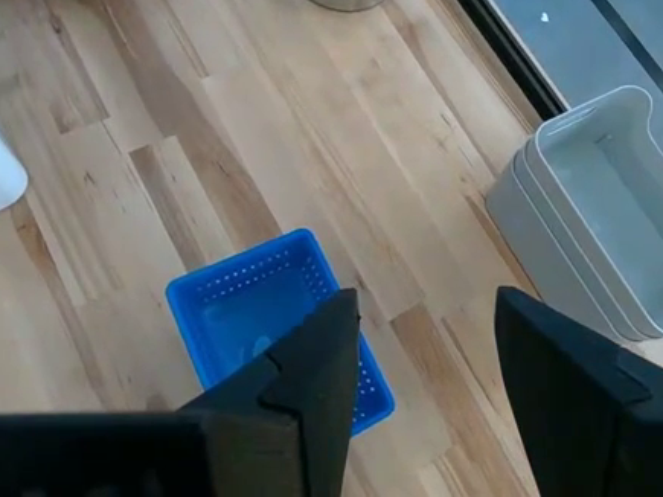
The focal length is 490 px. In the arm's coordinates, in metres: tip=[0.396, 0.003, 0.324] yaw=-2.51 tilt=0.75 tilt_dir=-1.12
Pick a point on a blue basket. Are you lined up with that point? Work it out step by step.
Blue basket: pixel (243, 299)
Spot straight below the gripper: (328, 388)
Gap right in the image ≈ -0.077 m
Gap up in the image ≈ 0.070 m
Image right, in the arm's axes = (cos(yaw), sin(yaw)) = (cos(-2.51), sin(-2.51)) = (-0.807, -0.590)
Image up, in the arm's axes = (-sin(yaw), cos(yaw)) = (0.590, -0.807)
Move = gap right × image right + gap up × image up = -0.077 × (-0.807, -0.590) + 0.070 × (0.590, -0.807) = (0.103, -0.011) m
Target = tip + move = (0.396, 0.003) + (0.103, -0.011) = (0.499, -0.008) m
Length of the move = √(0.103² + (-0.011)²) = 0.104 m
Lined up (within 0.02 m)? 0.104 ≥ 0.02, so no
